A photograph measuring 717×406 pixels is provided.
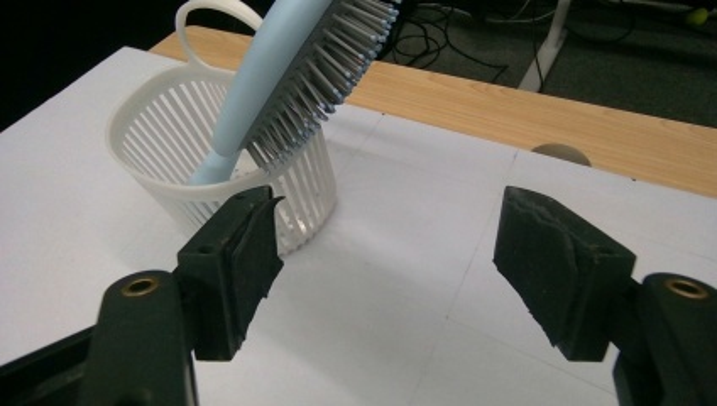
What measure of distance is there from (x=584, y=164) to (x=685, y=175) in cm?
7.0

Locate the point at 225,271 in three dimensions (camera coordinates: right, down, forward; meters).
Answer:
(-0.026, 0.014, 0.074)

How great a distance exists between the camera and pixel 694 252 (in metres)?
0.221

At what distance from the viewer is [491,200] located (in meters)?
0.264

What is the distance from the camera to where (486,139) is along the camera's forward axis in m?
0.328

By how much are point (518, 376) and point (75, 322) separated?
28.8 centimetres

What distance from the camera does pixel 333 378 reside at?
0.207 m

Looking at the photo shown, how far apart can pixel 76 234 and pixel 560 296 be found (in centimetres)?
35.7

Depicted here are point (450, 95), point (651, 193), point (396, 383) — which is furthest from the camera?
point (450, 95)

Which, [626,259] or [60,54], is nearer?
[626,259]

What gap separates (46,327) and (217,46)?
1.281 feet

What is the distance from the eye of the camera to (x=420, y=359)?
0.679 feet

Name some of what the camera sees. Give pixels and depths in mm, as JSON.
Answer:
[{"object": "basket", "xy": [171, 142], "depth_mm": 276}, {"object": "brush", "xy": [279, 76], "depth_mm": 136}]

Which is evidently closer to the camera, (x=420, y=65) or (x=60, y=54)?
(x=60, y=54)

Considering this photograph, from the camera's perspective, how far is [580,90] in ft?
4.242

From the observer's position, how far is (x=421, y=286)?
0.232 meters

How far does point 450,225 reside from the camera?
257 mm

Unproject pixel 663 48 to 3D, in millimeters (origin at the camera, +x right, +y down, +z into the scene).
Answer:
(1162, -590, 1381)
